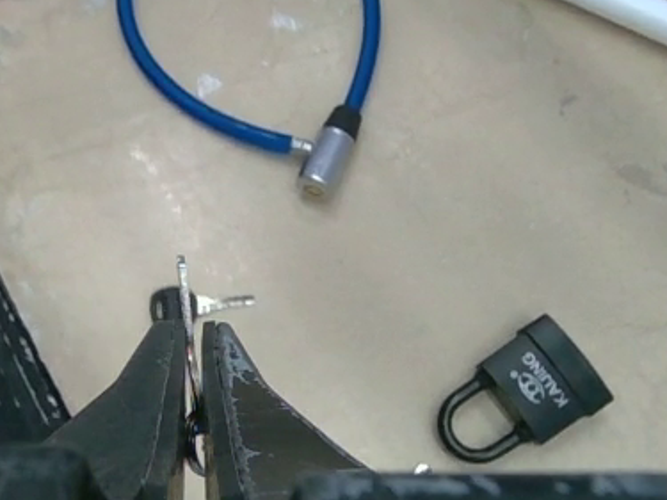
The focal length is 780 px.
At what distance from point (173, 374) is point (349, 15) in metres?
0.458

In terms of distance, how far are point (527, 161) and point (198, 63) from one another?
0.222m

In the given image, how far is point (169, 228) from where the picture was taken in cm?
47.9

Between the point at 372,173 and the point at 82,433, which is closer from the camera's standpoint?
the point at 82,433

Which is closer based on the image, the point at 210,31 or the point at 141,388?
the point at 141,388

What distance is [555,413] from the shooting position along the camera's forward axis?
1.443 feet

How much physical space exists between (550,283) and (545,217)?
0.041 metres

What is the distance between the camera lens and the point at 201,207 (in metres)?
0.484

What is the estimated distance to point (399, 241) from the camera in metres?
0.487

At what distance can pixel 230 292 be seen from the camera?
0.470 metres

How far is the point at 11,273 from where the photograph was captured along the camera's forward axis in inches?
18.24

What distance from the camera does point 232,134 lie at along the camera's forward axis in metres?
0.492

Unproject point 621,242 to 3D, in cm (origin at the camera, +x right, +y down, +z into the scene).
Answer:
(17.0, -0.5, 49.6)

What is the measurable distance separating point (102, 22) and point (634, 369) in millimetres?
401

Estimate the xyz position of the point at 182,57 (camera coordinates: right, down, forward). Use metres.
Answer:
(-0.103, -0.131, 0.513)

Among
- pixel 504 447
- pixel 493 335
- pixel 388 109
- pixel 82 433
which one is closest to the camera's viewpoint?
pixel 82 433

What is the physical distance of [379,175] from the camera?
498mm

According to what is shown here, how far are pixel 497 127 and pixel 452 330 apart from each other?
13.6 cm

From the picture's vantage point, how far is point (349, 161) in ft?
1.637

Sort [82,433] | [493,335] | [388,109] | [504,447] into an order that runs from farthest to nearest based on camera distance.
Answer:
[388,109] > [493,335] > [504,447] > [82,433]

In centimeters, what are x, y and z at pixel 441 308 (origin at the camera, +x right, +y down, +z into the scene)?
(6.2, 3.4, 47.6)

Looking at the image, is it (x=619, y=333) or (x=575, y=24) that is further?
(x=575, y=24)

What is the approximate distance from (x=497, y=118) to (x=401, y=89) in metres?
0.063
